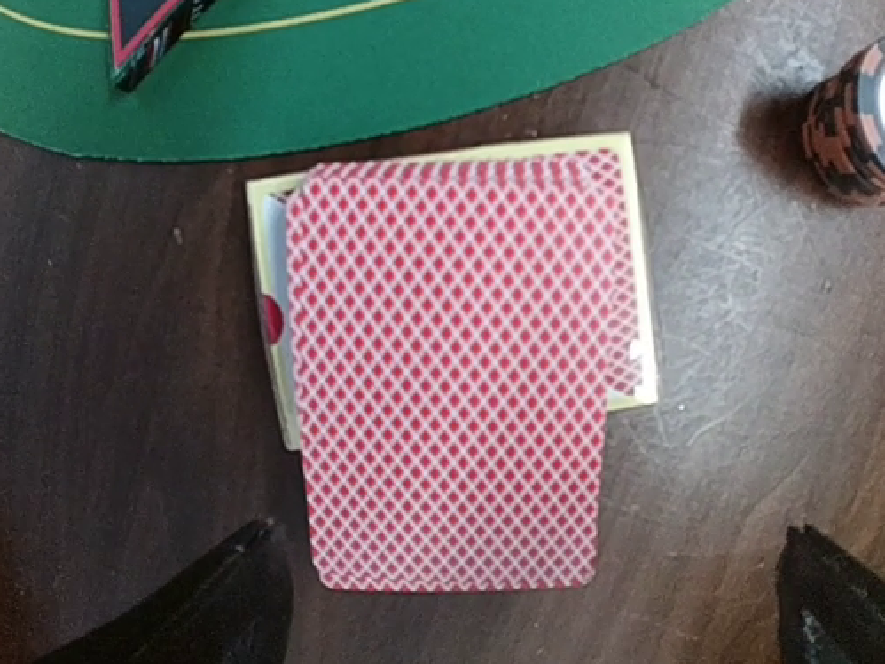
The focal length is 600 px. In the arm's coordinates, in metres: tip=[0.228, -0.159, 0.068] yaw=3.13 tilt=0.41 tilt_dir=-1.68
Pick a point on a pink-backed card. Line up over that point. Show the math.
Pink-backed card: at (451, 284)
Going straight down, the gripper lands at: (525, 504)
Error right in the picture: about -0.015 m
Error up in the picture: about 0.048 m
Picture right, in the arm's axes = (cos(yaw), sin(yaw)) = (cos(3.13), sin(3.13)) = (-1.000, 0.012)
Picture up, in the arm's axes = (-sin(yaw), cos(yaw)) = (-0.012, -1.000)
Move = error right * picture right + error up * picture up = -0.015 * (-1.000, 0.012) + 0.048 * (-0.012, -1.000) = (0.014, -0.048) m
Goal = tip + move = (0.228, -0.159) + (0.014, -0.048) = (0.242, -0.207) m
Length of the move = sqrt(0.014^2 + (-0.048)^2) = 0.050 m
Already lined up (within 0.02 m)? 0.050 >= 0.02, so no
